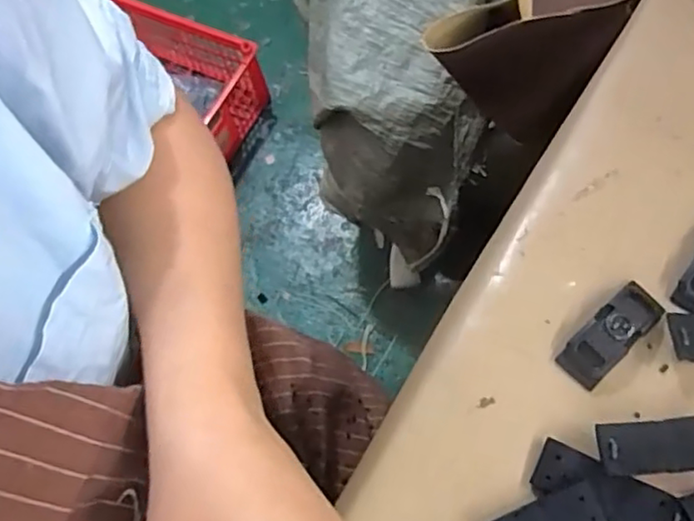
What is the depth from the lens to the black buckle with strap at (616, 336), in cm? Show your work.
Edge pixels: (648, 294), (569, 376)
True size parallel to the image plane ≈ 6.2 cm
Size in pixels = √((648 - 569)² + (376 - 294)²) = 114 px
Focal length ≈ 640 px
Depth = focal length · true size / size in pixels = 640 · 6.2 / 114 = 34.8 cm
